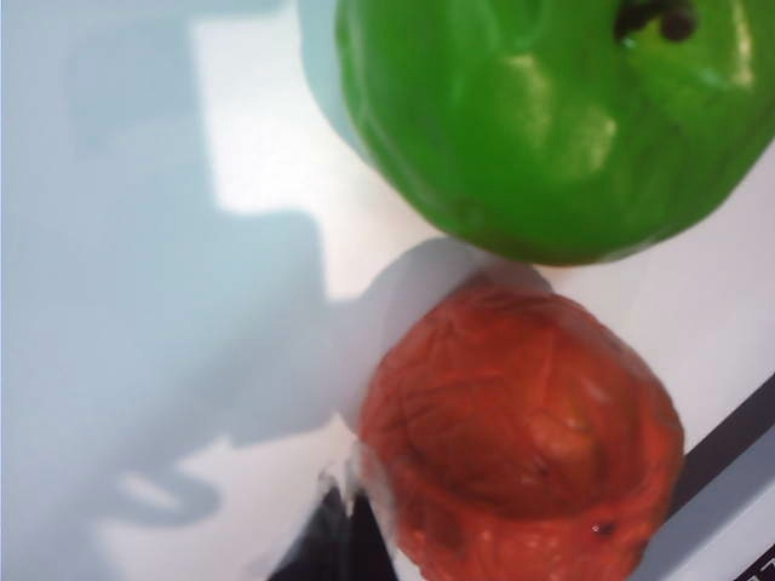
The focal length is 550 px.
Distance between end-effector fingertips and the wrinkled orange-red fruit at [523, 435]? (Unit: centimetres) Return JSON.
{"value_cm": 3.6}
